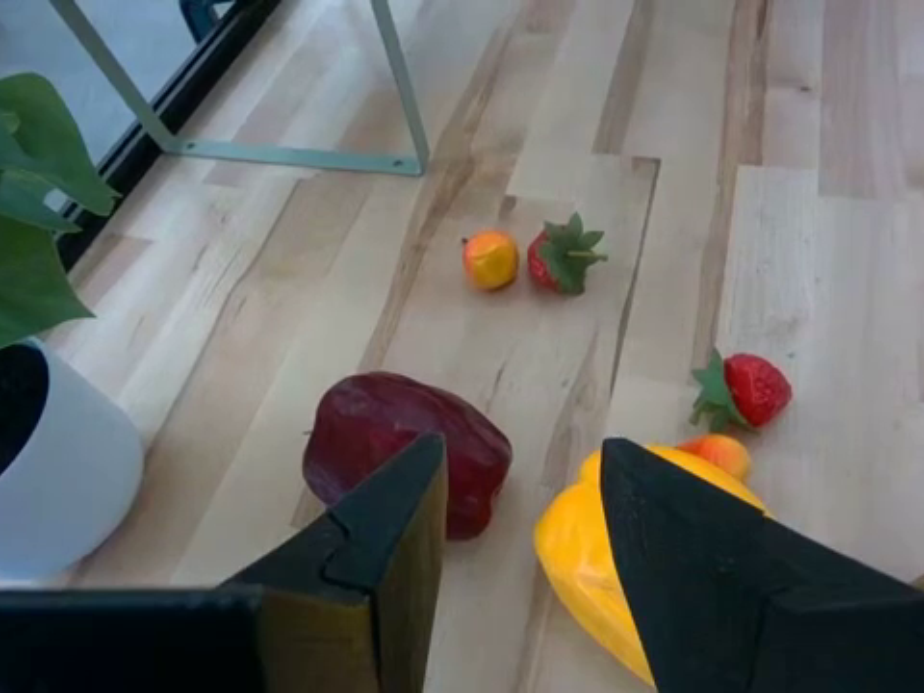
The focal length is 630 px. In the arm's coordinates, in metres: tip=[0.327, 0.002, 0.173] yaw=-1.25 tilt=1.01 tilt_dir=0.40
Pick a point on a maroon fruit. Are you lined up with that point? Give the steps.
Maroon fruit: at (378, 407)
Going straight down, the gripper lands at: (545, 660)
Offset right in the image ≈ -0.059 m
Offset up in the image ≈ 0.081 m
Image right, in the arm's axes = (cos(yaw), sin(yaw)) = (cos(-1.25), sin(-1.25)) = (0.315, -0.949)
Image up, in the arm's axes = (-sin(yaw), cos(yaw)) = (0.949, 0.315)
Move = offset right × image right + offset up × image up = -0.059 × (0.315, -0.949) + 0.081 × (0.949, 0.315) = (0.058, 0.082) m
New position = tip + move = (0.327, 0.002) + (0.058, 0.082) = (0.385, 0.084) m
Distance to move = √(0.058² + 0.082²) = 0.100 m
Lined up (within 0.02 m)? 0.100 ≥ 0.02, so no
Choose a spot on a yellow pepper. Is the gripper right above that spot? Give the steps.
Yellow pepper: at (570, 530)
Going straight down, the gripper lands at: (545, 660)
Offset right in the image ≈ 0.012 m
Offset up in the image ≈ 0.029 m
Image right, in the arm's axes = (cos(yaw), sin(yaw)) = (cos(-1.25), sin(-1.25)) = (0.315, -0.949)
Image up, in the arm's axes = (-sin(yaw), cos(yaw)) = (0.949, 0.315)
Move = offset right × image right + offset up × image up = 0.012 × (0.315, -0.949) + 0.029 × (0.949, 0.315) = (0.031, -0.002) m
New position = tip + move = (0.327, 0.002) + (0.031, -0.002) = (0.358, 0.000) m
Distance to move = √(0.031² + (-0.002)²) = 0.031 m
Lined up (within 0.02 m)? 0.031 ≥ 0.02, so no
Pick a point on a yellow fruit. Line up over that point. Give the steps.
Yellow fruit: at (489, 251)
Going straight down, the gripper lands at: (545, 660)
Offset right in the image ≈ -0.015 m
Offset up in the image ≈ 0.188 m
Image right, in the arm's axes = (cos(yaw), sin(yaw)) = (cos(-1.25), sin(-1.25)) = (0.315, -0.949)
Image up, in the arm's axes = (-sin(yaw), cos(yaw)) = (0.949, 0.315)
Move = offset right × image right + offset up × image up = -0.015 × (0.315, -0.949) + 0.188 × (0.949, 0.315) = (0.174, 0.073) m
New position = tip + move = (0.327, 0.002) + (0.174, 0.073) = (0.501, 0.075) m
Distance to move = √(0.174² + 0.073²) = 0.189 m
Already lined up (within 0.02 m)? 0.189 ≥ 0.02, so no
